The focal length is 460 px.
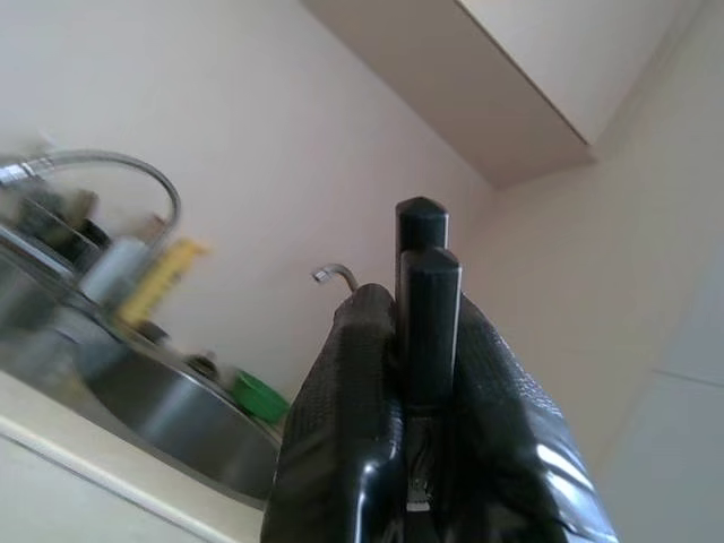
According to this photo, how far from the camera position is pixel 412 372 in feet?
0.214

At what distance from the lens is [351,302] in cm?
8.5

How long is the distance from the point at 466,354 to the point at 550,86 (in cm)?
89.5

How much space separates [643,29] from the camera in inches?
35.18

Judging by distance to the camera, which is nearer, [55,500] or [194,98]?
[55,500]

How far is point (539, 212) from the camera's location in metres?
0.947

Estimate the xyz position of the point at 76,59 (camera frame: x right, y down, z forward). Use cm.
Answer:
(-55.7, -39.7, 88.9)

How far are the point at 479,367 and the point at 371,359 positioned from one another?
15 millimetres

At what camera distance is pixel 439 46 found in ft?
2.872

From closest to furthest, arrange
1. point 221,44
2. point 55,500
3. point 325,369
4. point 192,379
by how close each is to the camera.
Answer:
1. point 325,369
2. point 55,500
3. point 192,379
4. point 221,44

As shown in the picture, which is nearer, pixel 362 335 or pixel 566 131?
pixel 362 335

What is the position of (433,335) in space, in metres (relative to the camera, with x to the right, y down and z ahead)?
(0.009, 0.010, 0.064)

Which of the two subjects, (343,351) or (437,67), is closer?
(343,351)

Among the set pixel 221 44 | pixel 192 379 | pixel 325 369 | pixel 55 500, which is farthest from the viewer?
pixel 221 44

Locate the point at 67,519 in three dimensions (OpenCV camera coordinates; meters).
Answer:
(-0.232, 0.198, 0.359)

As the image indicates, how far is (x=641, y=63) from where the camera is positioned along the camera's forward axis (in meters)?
0.897

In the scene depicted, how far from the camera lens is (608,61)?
34.37 inches

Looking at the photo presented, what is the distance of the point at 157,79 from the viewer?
929mm

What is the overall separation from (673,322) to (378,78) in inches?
30.46

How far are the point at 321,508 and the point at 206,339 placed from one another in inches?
37.11

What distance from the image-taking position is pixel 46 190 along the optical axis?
87.1cm

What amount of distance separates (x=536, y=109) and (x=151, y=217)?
77.7 centimetres

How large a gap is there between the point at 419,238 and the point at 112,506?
41.2 centimetres
